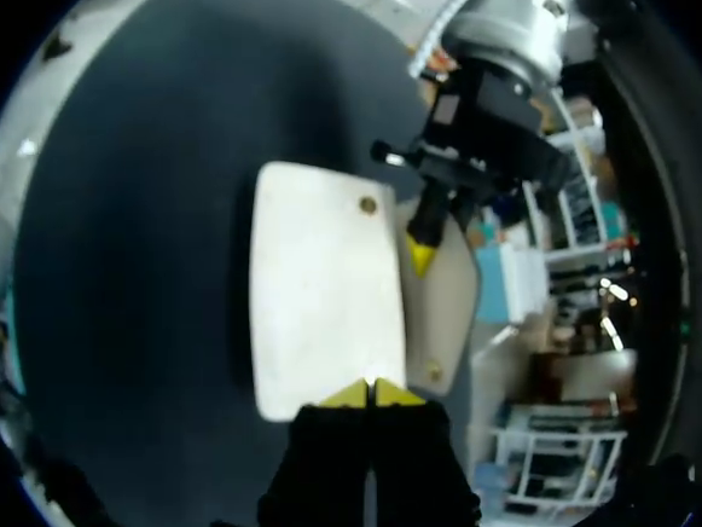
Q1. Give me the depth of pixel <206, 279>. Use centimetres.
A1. 19.2 centimetres

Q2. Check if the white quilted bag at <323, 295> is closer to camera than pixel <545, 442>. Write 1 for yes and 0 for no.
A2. 1

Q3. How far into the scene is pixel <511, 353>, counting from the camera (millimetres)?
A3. 3036 millimetres

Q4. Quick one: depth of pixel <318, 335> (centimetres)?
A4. 19.2 centimetres

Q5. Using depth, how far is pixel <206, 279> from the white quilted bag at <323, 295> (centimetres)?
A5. 10.2 centimetres

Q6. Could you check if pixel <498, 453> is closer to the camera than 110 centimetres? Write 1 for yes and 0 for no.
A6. 0

